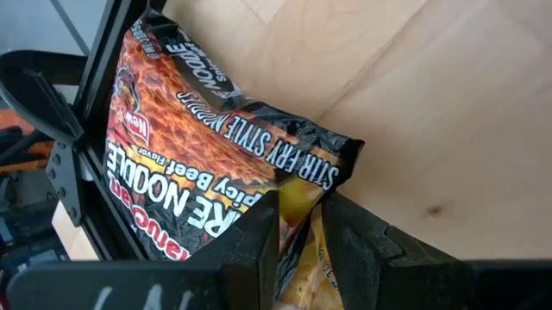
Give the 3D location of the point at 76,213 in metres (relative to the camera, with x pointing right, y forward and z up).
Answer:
(-0.161, 0.221, -0.045)

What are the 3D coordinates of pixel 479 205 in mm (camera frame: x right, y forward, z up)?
(71, 98, -17)

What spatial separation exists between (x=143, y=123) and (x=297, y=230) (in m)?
0.094

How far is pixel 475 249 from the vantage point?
0.330 feet

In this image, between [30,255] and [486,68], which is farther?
[30,255]

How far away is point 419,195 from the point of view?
108 mm

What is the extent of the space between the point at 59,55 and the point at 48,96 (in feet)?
0.194

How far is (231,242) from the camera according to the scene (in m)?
0.065

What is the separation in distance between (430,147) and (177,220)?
0.114 metres

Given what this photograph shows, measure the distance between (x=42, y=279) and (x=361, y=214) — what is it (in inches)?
2.79

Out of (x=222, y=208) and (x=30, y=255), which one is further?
(x=30, y=255)

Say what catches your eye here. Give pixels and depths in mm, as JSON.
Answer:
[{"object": "dark Fire Noodle packet", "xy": [198, 129], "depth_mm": 122}]

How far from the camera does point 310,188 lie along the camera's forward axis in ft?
0.323

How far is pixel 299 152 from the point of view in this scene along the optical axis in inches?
3.95

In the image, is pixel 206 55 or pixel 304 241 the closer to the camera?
pixel 304 241

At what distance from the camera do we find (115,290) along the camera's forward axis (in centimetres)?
3.5

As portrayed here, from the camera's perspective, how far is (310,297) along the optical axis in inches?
4.69

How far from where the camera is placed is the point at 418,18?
3.91 inches
